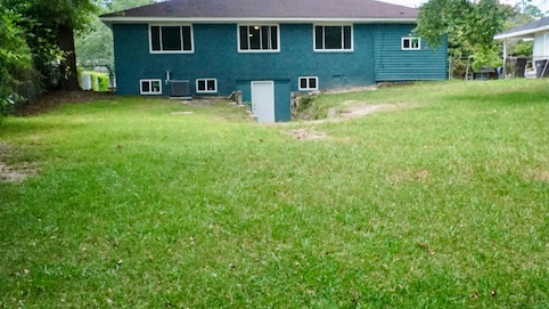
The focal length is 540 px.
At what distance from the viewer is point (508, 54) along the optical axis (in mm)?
36399

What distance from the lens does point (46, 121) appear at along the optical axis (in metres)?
13.4

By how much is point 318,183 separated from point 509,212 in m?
2.04

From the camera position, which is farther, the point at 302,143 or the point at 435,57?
the point at 435,57

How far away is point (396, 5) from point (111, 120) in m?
16.8

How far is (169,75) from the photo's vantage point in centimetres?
2244

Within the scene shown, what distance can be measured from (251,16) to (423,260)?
19842 mm

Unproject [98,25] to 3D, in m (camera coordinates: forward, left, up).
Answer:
(59.97, 19.28, 14.11)

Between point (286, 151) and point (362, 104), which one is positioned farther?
point (362, 104)

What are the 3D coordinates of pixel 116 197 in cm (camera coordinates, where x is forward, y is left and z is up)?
(540, 157, -43)

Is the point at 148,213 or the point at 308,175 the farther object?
the point at 308,175

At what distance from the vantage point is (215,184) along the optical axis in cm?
592

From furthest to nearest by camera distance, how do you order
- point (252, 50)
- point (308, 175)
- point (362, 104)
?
point (252, 50)
point (362, 104)
point (308, 175)

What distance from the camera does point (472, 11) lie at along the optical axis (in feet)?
51.4

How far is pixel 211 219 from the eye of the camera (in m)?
4.66

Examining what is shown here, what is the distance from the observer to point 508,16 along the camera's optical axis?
55.3ft

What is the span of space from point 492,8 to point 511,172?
1106cm

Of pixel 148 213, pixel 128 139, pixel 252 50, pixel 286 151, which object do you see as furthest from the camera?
pixel 252 50

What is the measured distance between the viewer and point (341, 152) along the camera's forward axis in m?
7.66

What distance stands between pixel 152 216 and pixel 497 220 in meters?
2.96

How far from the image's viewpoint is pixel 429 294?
3.12 metres

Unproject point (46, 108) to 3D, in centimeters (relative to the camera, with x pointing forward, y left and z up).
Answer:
(1693, 706, 141)

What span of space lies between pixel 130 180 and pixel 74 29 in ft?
59.2
